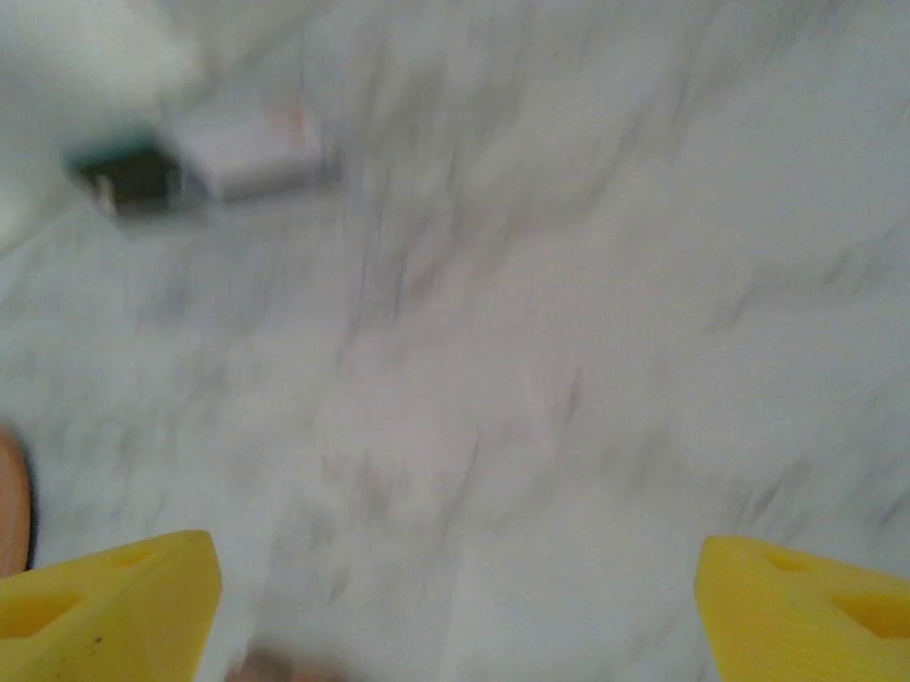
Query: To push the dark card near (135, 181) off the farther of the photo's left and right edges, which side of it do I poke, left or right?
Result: left
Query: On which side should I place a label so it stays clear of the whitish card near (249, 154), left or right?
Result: right
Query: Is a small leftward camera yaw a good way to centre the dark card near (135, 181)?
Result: yes
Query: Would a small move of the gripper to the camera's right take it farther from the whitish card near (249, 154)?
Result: yes
